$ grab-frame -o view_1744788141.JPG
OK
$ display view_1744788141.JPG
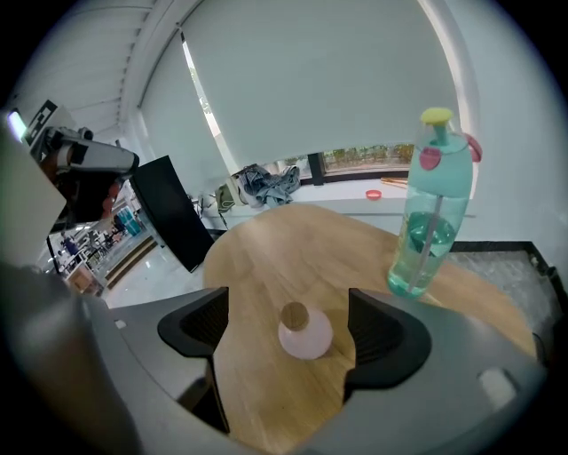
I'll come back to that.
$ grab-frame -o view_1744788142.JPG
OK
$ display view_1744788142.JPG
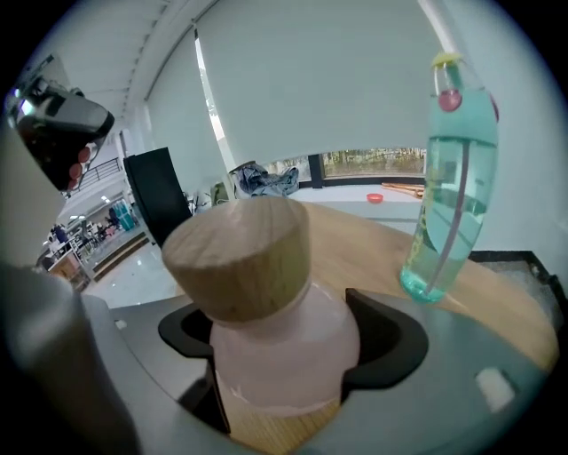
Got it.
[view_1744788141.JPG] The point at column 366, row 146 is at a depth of 61.9 cm.
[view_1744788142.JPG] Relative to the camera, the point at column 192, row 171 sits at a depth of 147.8 cm.
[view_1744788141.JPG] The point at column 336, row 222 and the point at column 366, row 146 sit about 56.0 cm from each other.
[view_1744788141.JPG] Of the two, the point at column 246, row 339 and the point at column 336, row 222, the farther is the point at column 336, row 222.
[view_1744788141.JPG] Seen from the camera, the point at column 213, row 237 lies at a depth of 160.3 cm.
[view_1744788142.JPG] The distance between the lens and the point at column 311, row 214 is 43.2 cm.
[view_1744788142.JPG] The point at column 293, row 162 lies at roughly 102.0 cm from the camera.
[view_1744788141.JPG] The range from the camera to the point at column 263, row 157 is 99.7 cm.
